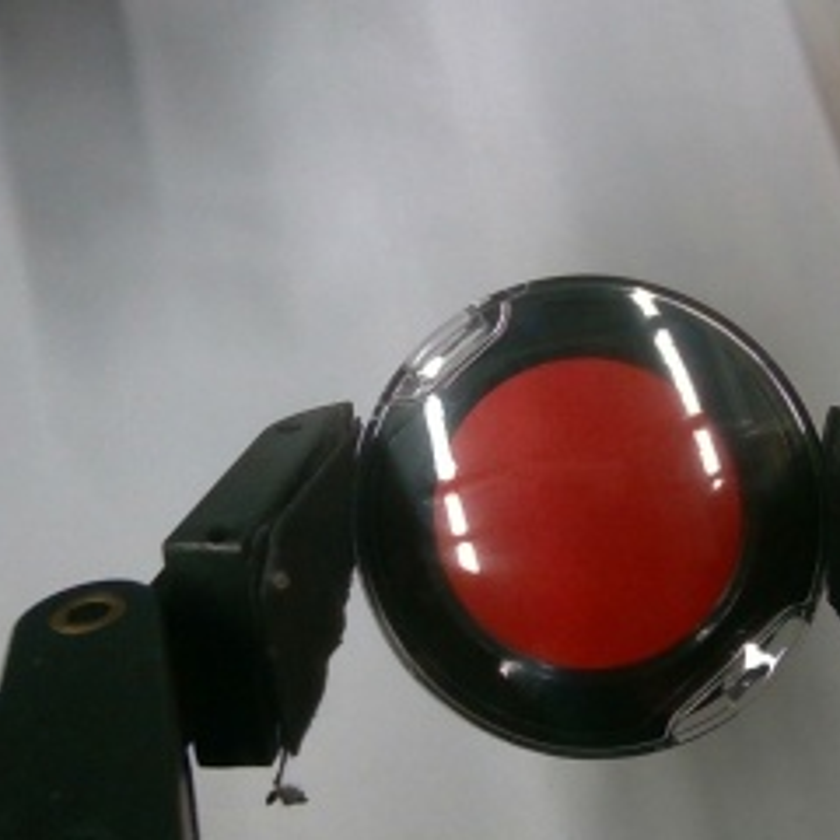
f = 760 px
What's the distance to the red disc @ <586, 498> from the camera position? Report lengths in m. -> 0.084 m.
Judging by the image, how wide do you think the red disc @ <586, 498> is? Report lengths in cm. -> 3.4 cm.
